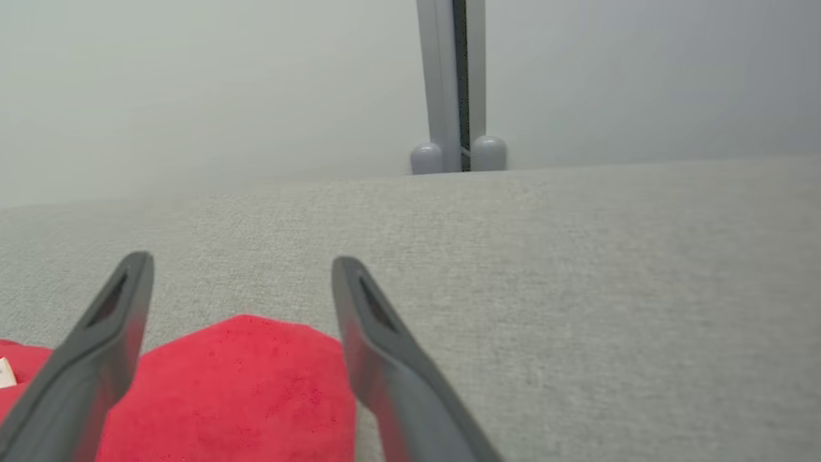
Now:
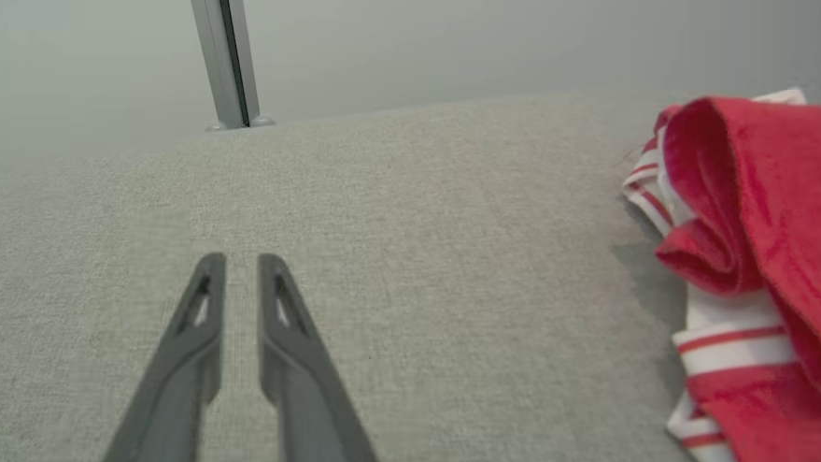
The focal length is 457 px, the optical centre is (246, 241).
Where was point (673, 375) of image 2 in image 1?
out of view
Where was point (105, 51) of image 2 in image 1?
[305, 61]
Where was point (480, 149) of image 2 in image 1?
out of view
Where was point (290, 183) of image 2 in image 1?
[650, 300]
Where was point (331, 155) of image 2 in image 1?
[700, 250]
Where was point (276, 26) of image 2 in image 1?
[526, 26]
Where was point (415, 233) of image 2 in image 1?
out of view
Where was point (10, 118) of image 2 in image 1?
[199, 130]
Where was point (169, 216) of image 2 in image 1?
[456, 331]
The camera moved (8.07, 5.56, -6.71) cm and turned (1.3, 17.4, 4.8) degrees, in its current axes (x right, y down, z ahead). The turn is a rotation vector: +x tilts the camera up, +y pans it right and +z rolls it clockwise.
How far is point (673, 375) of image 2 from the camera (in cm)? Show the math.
Match in image 1: out of view, so can't triangulate
Depth ~ 15.7 cm
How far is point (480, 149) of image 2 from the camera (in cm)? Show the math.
Match in image 1: out of view, so can't triangulate
Depth ~ 29.7 cm
